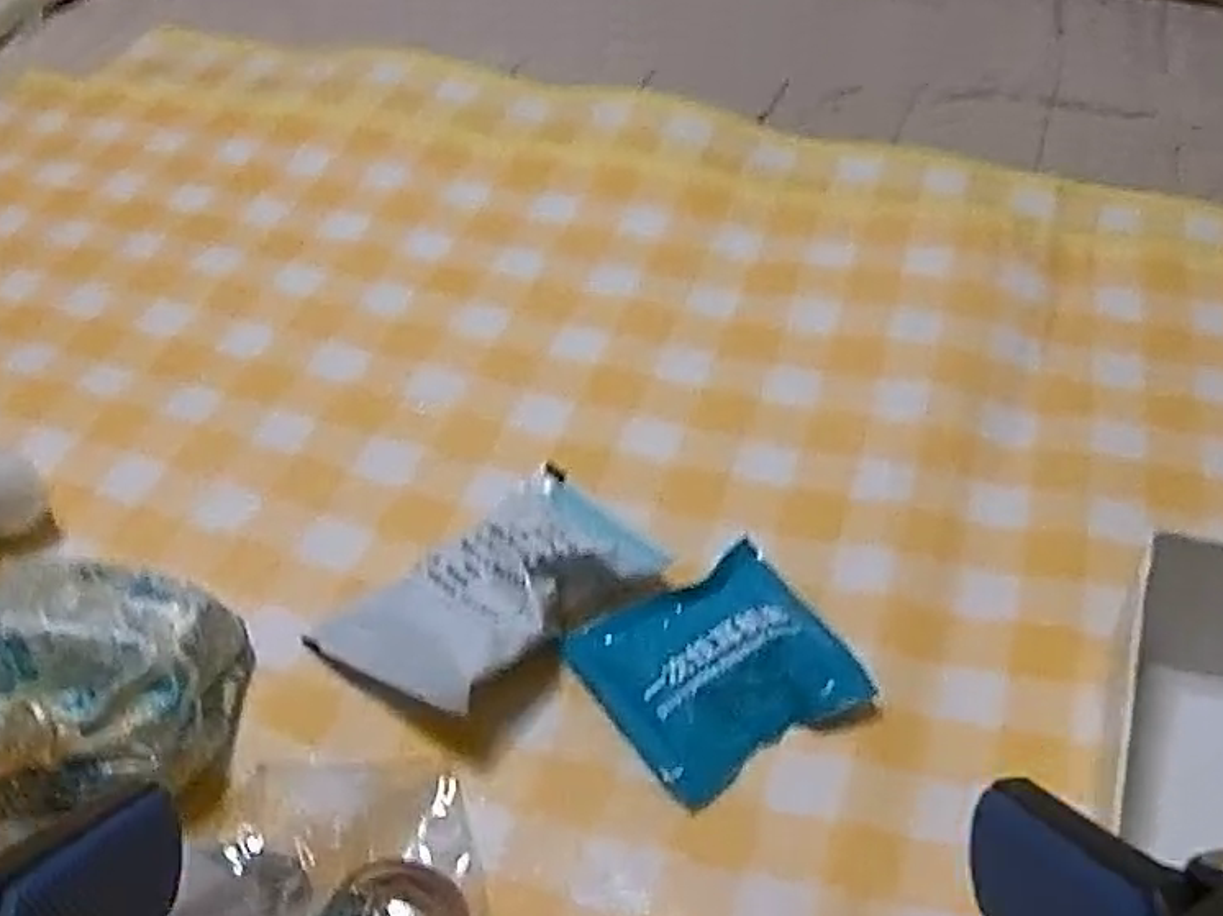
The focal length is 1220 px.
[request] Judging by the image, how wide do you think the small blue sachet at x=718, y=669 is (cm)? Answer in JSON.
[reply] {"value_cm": 6.3}
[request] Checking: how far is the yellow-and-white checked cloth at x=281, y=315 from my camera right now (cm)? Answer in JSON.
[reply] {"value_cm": 46.1}
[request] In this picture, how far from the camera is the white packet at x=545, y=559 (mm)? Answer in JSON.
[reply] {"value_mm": 344}
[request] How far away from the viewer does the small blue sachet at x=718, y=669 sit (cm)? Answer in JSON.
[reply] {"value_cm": 32.4}
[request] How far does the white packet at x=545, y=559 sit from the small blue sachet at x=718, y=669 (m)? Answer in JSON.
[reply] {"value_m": 0.059}
